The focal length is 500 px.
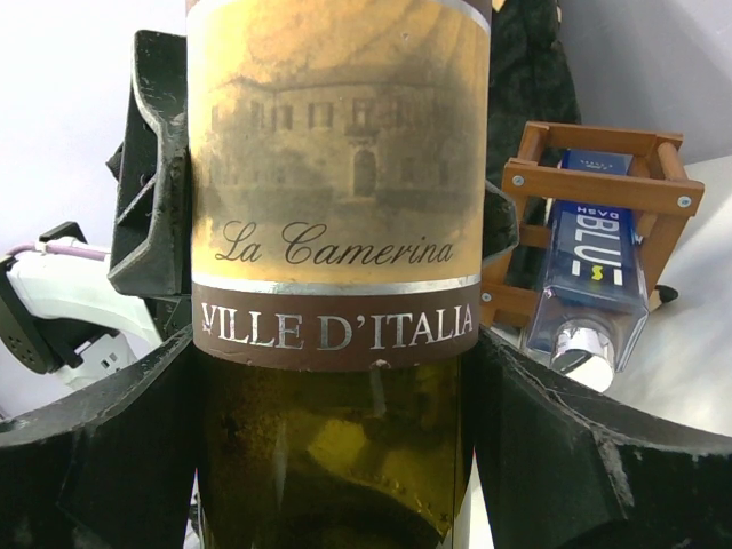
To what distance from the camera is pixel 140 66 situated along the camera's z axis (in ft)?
0.57

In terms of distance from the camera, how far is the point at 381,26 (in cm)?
9.2

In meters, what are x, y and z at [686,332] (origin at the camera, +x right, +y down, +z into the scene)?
(0.292, 0.053, 0.460)

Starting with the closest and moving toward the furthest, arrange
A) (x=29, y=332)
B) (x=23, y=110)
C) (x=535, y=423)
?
(x=535, y=423), (x=29, y=332), (x=23, y=110)

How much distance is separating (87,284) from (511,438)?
36.0 centimetres

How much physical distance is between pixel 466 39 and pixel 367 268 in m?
0.05

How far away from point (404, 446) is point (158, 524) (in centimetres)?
5.2

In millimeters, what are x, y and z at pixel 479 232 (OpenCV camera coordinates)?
(26, -10, 116)

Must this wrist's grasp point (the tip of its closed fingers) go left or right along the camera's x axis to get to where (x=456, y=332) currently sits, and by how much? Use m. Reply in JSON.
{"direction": "right", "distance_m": 0.028}

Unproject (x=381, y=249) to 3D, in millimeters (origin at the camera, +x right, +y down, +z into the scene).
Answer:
(3, -5, 97)

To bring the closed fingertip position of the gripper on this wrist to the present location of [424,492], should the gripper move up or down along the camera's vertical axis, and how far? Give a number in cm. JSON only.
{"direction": "down", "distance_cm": 3.0}

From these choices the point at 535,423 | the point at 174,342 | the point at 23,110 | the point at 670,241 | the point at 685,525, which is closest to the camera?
the point at 685,525

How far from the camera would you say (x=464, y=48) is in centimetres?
10.1

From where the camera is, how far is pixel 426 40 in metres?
0.10

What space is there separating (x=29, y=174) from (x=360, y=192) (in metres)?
0.85

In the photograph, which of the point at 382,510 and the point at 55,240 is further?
the point at 55,240

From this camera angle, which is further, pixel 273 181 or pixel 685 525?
pixel 273 181

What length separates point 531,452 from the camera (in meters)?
0.09

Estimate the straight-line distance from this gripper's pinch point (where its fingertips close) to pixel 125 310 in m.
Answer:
0.26

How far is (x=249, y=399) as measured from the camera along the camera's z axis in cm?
10.2

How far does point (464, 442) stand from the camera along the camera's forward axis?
118 mm

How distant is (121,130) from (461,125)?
2.612 ft

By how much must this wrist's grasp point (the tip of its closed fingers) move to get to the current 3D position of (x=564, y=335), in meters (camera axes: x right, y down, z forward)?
(0.125, 0.019, 0.148)

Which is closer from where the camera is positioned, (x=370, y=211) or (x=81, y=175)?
(x=370, y=211)

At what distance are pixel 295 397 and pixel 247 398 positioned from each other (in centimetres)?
1.1

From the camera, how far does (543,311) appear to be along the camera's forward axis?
1.044 feet

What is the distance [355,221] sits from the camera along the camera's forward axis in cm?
9.5
